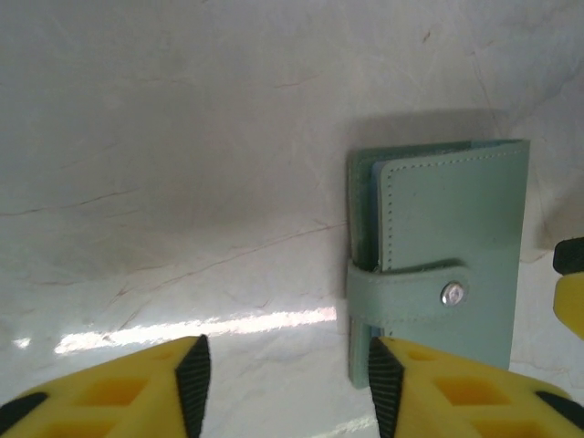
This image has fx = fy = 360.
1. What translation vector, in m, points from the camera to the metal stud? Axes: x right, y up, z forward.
(0.063, -0.027, 0.136)
